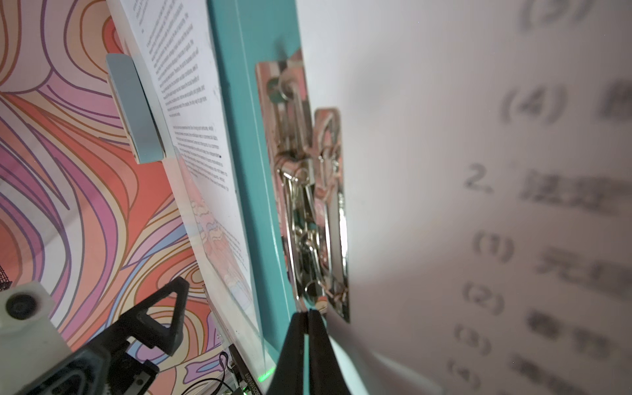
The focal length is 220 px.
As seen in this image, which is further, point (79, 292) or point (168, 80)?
point (79, 292)

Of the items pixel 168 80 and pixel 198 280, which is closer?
pixel 168 80

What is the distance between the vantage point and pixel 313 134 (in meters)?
0.06

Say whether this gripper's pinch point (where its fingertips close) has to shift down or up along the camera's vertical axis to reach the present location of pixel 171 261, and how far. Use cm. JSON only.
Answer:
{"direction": "down", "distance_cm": 9.6}

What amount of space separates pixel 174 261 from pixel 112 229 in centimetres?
14.3

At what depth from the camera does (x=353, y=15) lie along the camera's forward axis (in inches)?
1.72

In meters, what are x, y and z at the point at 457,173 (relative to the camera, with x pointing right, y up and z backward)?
(0.028, 0.004, -0.040)

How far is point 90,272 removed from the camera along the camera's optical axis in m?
0.46

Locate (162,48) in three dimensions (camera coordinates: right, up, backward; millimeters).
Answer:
(-113, 112, -178)

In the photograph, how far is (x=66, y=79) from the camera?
40.2cm

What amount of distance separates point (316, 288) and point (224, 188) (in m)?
0.10

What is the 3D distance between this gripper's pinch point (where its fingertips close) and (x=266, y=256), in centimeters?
4.7

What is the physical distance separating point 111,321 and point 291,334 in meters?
0.62

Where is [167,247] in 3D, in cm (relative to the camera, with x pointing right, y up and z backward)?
(-32.8, -11.2, -53.5)

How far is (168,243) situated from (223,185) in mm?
484

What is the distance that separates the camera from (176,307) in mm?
231

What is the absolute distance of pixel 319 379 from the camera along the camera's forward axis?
60mm

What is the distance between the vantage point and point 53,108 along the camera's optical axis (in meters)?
0.40

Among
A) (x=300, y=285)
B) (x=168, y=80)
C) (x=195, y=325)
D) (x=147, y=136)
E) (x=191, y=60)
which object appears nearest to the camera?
(x=300, y=285)

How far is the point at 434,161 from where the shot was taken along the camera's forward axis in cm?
4.2

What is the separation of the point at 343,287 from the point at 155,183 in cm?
55.6

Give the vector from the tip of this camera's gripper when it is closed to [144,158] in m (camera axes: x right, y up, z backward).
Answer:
(-0.248, 0.108, -0.252)

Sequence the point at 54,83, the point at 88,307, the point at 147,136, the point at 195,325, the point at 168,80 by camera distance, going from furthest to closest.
1. the point at 195,325
2. the point at 88,307
3. the point at 54,83
4. the point at 147,136
5. the point at 168,80

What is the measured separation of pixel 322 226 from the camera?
0.243 ft

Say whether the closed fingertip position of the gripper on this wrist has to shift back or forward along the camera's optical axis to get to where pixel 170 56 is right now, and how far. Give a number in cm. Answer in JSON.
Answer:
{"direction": "forward", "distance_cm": 7.0}

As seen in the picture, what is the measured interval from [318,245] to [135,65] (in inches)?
16.40

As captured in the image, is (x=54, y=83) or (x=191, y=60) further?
(x=54, y=83)
